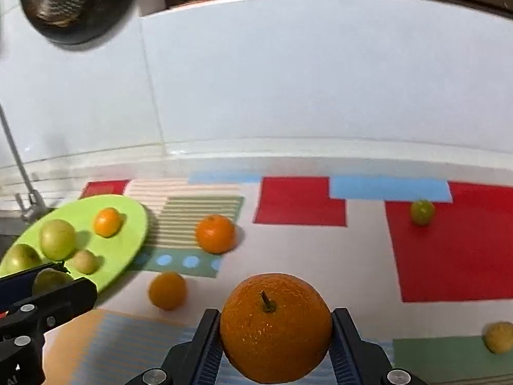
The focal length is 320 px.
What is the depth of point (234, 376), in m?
0.213
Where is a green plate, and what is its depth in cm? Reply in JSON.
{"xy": [114, 251], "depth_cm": 32.3}
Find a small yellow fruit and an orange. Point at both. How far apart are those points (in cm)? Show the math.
Small yellow fruit: at (499, 336), depth: about 19.1 cm
Orange: at (275, 322), depth: about 9.7 cm
Gap across the image: about 18.0 cm
Depth gap = 19.1 - 9.7 = 9.4 cm
Total distance = sqrt(gap across the image^2 + depth gap^2) = sqrt(18.0^2 + 9.4^2) = 20.3 cm
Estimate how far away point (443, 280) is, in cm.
26.8
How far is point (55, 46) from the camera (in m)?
0.335
